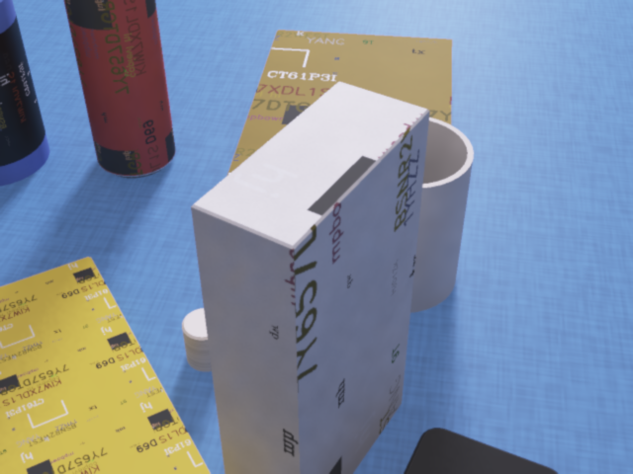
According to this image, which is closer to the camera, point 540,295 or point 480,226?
point 540,295

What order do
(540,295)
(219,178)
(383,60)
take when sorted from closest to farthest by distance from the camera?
1. (540,295)
2. (219,178)
3. (383,60)

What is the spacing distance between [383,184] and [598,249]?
0.260m

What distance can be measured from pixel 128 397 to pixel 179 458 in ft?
0.148

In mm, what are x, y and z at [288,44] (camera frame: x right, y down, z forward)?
(-23, -154, 684)

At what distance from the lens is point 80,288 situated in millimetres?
466

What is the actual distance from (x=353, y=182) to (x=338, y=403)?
0.104 metres

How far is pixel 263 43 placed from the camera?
709mm

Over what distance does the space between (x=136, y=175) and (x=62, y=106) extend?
118 mm

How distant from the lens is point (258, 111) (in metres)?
0.609

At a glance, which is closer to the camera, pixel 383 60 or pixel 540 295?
pixel 540 295

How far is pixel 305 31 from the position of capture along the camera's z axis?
2.303 feet

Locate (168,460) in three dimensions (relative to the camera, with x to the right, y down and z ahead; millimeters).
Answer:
(-66, 100, 382)

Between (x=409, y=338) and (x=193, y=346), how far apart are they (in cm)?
11.6

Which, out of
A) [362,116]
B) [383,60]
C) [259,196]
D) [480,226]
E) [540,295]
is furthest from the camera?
[383,60]

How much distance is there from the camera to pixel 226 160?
1.911 ft

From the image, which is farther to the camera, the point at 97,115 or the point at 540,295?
the point at 97,115

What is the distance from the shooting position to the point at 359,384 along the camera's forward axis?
0.354 m

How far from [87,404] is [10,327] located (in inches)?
2.81

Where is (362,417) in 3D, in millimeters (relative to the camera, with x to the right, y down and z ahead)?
(20, 79, 374)

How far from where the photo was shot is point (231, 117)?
2.047 feet

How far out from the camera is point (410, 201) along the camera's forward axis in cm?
32.9

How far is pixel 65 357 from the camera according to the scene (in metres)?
0.428
